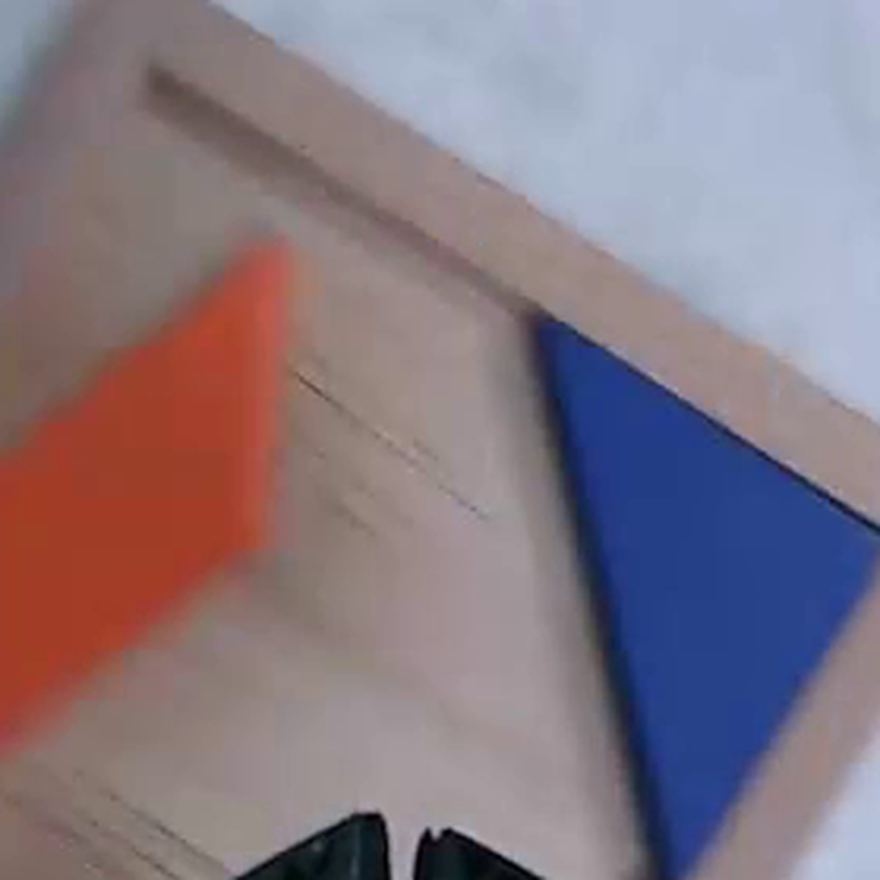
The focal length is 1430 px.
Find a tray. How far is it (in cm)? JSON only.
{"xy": [367, 635], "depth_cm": 17.5}
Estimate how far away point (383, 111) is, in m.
0.179
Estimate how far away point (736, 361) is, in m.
0.171
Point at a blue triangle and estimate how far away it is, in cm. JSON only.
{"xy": [695, 569], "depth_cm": 17.1}
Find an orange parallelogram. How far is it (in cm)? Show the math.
Location: (115, 509)
Edges: (30, 424), (181, 606)
Span in pixels = √((181 − 30)² + (606 − 424)²) = 236 px
Actual span ≈ 2.9 cm
Depth = focal length × actual span ÷ span in pixels = 1430 × 2.9 ÷ 236 = 17.6 cm
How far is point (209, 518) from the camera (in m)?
0.174
